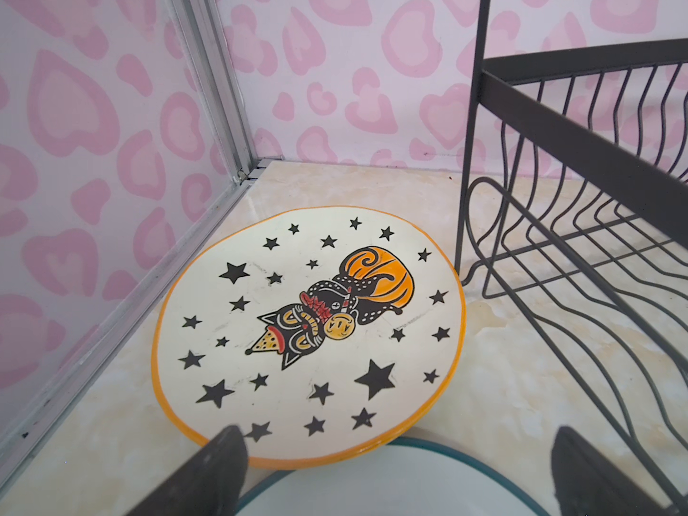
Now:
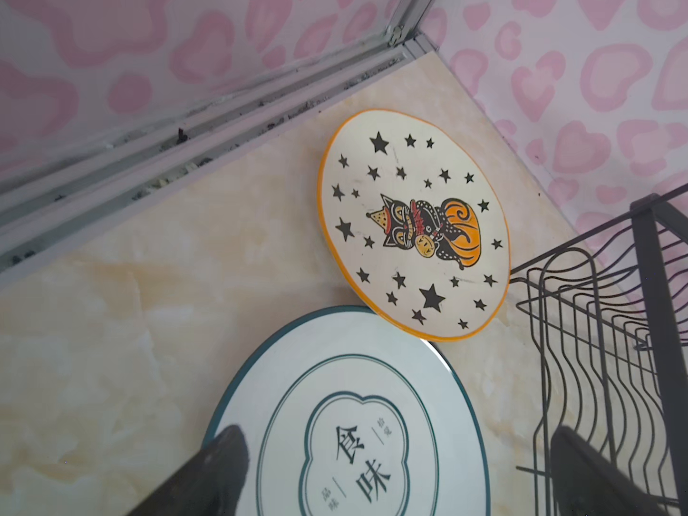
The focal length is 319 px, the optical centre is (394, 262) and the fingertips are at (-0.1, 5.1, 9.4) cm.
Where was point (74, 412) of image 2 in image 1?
out of view
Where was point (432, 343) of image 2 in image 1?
[400, 439]
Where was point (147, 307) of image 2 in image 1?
out of view
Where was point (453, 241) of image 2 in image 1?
[373, 293]
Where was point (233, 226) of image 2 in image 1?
[67, 510]
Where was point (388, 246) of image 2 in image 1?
[290, 364]
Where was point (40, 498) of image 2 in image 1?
out of view
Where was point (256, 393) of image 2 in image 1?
out of view
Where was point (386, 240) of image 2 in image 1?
[284, 360]
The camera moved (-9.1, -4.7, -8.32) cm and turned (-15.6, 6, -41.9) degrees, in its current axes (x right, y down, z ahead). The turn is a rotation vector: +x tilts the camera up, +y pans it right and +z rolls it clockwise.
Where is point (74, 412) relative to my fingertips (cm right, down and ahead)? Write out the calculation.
In image 1: out of view, so can't triangulate
Depth ≈ 16.7 cm
Right of the camera ≈ -16.8 cm
Down from the camera ≈ 7.3 cm
Offset = (right, down, depth) - fingertips = (-16.8, 7.3, 16.7) - (-0.1, 5.1, 9.4) = (-16.7, 2.2, 7.3) cm
Between the fingers? no
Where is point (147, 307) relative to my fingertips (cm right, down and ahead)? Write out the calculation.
In image 1: out of view, so can't triangulate
Depth ≈ 19.6 cm
Right of the camera ≈ -15.2 cm
Down from the camera ≈ 2.6 cm
Offset = (right, down, depth) - fingertips = (-15.2, 2.6, 19.6) - (-0.1, 5.1, 9.4) = (-15.1, -2.5, 10.2) cm
Between the fingers? no
